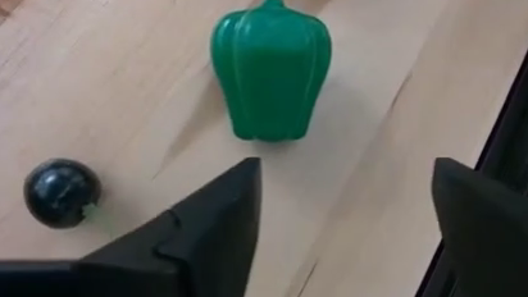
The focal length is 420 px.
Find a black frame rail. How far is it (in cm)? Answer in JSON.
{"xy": [518, 114], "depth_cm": 21.6}
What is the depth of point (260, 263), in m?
0.177
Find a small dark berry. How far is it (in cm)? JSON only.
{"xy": [63, 191], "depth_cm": 14.7}
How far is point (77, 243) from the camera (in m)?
0.165
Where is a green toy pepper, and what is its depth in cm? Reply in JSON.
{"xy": [271, 72], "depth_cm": 15.1}
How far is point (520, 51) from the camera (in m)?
0.224
